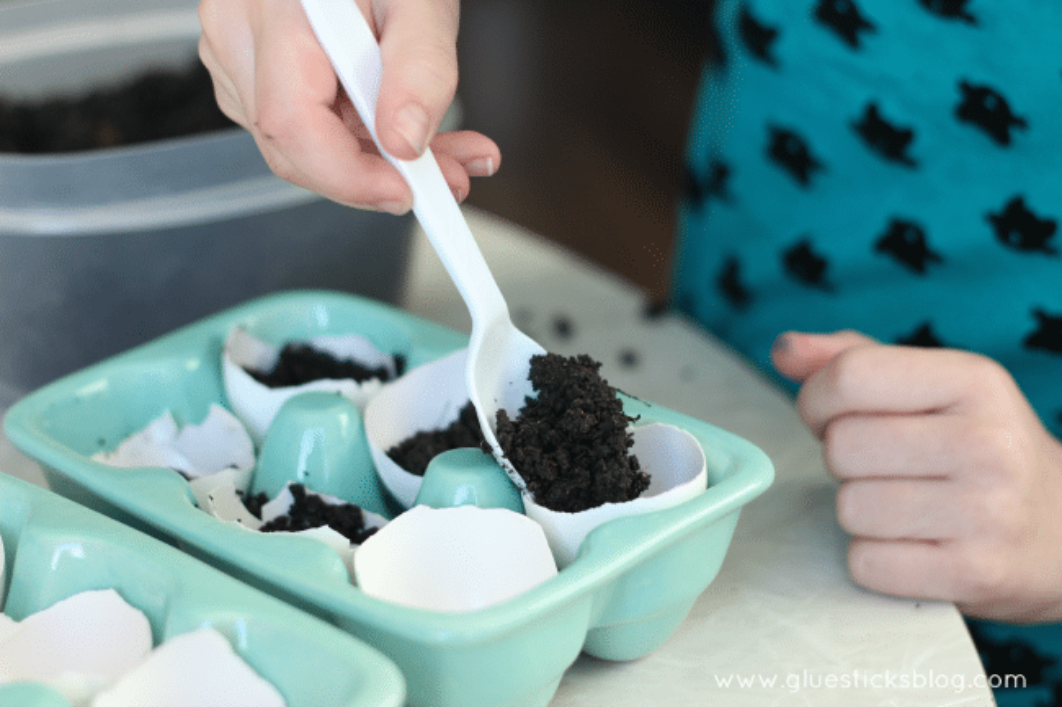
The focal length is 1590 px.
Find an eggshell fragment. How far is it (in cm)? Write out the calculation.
Pixel: (453, 559)
Opposite edges: (355, 565), (549, 552)
Apparent size = √((549 − 355)² + (565 − 552)²) = 194 px
True size ≈ 4.3 cm
Depth = focal length × true size ÷ apparent size = 1590 × 4.3 ÷ 194 = 35.2 cm
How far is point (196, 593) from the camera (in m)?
0.32
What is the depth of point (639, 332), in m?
0.52
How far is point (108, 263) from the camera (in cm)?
46.3
